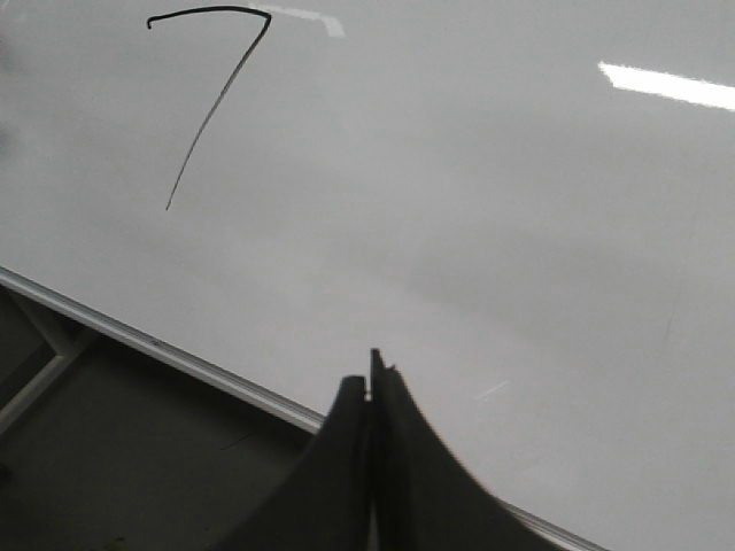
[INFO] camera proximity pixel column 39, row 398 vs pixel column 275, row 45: pixel column 275, row 45
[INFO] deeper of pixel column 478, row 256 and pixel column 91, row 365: pixel column 91, row 365
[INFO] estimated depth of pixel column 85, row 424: 116.2 cm
